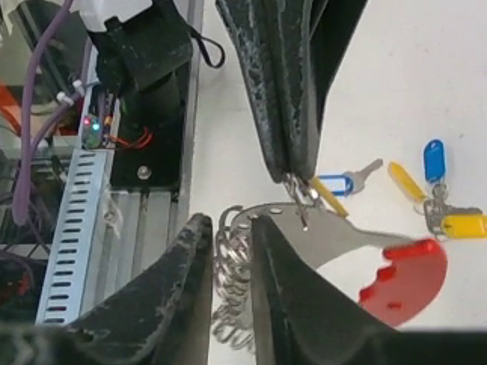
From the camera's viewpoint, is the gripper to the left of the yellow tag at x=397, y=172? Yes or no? Yes.
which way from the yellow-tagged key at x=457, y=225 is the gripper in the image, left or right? Left.
